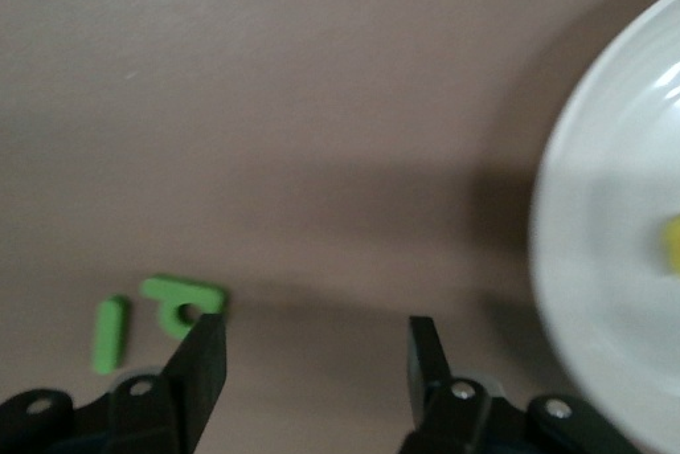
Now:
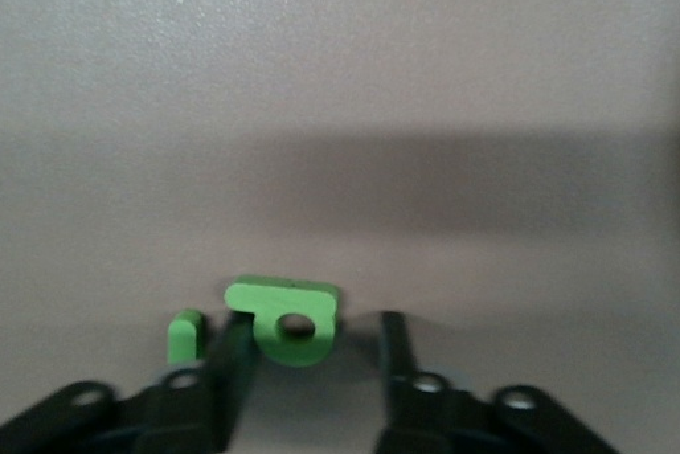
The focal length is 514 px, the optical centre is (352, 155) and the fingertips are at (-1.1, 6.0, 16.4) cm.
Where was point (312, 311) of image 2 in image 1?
[204, 303]
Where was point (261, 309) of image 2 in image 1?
[166, 299]
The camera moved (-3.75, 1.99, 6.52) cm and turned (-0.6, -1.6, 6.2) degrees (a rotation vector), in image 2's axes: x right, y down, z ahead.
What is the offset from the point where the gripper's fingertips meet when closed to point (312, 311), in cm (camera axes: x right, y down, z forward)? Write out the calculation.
Same point in image 1: (204, 303)
Lens distortion: small
With the camera's turn undone = (204, 303) rotated by (0.6, 1.6, -6.2) degrees = (236, 310)
Disparity in x = 236 - 312 = -76 px
Pixels from centre = 236 - 352 = -116 px
Depth = (focal length · move right - pixels from centre · move ahead) / disparity = (514 · (-3.75) - (-116) · 6.52) / (-76) = (-1927.5 - (-756.32)) / (-76) = -1171.18 / (-76) = 15.4 cm
Right of the camera = (x - centre x) · depth / focal length = (312 - 352) · 15.4 / 514 = -1.2 cm
Down from the camera = (y - centre y) · depth / focal length = (311 - 155) · 15.4 / 514 = 4.7 cm
Offset = (right, down, depth) - fingertips = (-1.2, 4.7, 15.4) - (-1.1, 6.0, 16.4) = (-0.1, -1.3, -1.0) cm
Would the fingertips close on that exact spot? maybe
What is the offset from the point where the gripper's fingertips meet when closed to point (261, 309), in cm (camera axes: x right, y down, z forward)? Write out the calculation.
Same point in image 1: (166, 299)
Lens distortion: small
With the camera's turn undone = (166, 299) rotated by (0.6, 1.6, -6.2) degrees = (199, 310)
Disparity in x = 199 - 261 = -62 px
Pixels from centre = 199 - 352 = -153 px
Depth = (focal length · move right - pixels from centre · move ahead) / disparity = (514 · (-3.75) - (-153) · 6.52) / (-62) = (-1927.5 - (-997.56)) / (-62) = -929.94 / (-62) = 15.0 cm
Right of the camera = (x - centre x) · depth / focal length = (261 - 352) · 15.0 / 514 = -2.7 cm
Down from the camera = (y - centre y) · depth / focal length = (309 - 155) · 15.0 / 514 = 4.5 cm
Offset = (right, down, depth) - fingertips = (-2.7, 4.5, 15.0) - (-1.1, 6.0, 16.4) = (-1.6, -1.5, -1.4) cm
Would the fingertips close on that exact spot? maybe
